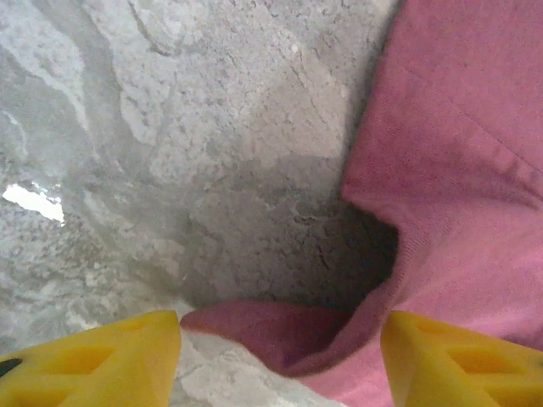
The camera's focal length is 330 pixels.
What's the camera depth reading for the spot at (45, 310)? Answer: 0.09m
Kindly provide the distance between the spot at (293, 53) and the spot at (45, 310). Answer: 0.10m
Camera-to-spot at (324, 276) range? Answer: 0.12m
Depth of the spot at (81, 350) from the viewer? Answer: 0.07m
